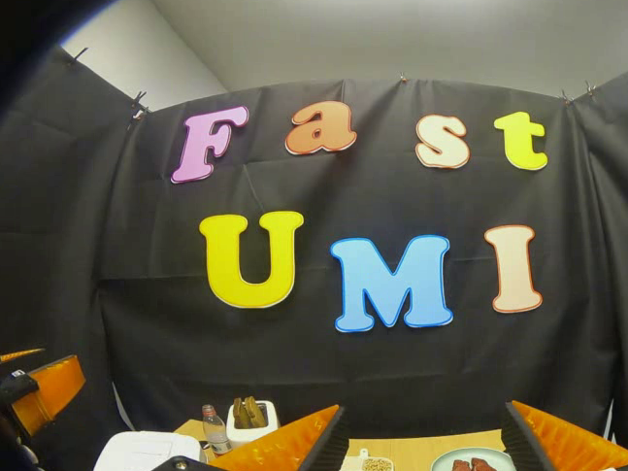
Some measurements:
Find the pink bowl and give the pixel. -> No pink bowl in this image.
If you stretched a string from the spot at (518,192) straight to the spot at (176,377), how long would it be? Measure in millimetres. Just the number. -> 1378
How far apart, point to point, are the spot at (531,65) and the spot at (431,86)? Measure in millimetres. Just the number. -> 1395
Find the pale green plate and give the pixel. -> (451,470)
